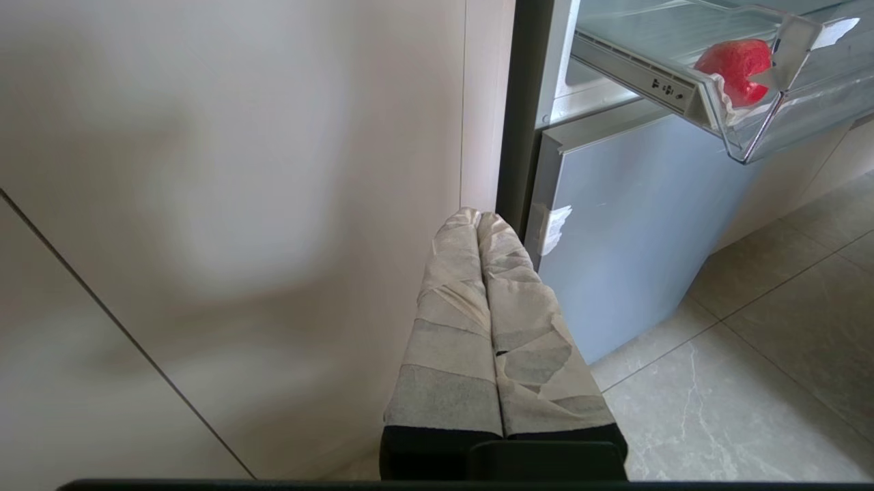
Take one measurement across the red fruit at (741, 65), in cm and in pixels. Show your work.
Actual size ≈ 6.1 cm
Opposite edges: (724, 84), (765, 42)
Apparent size = sqrt((765 - 724)^2 + (84 - 42)^2) = 59 px
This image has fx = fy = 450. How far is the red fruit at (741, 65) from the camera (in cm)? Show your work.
Distance = focal length * actual size / apparent size = 450 * 6.1 / 59 = 46.5 cm
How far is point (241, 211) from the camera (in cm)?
50.8
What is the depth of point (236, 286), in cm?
57.4
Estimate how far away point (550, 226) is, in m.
0.663
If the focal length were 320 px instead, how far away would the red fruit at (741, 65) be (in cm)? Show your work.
Distance = focal length * actual size / apparent size = 320 * 6.1 / 59 = 33.1 cm
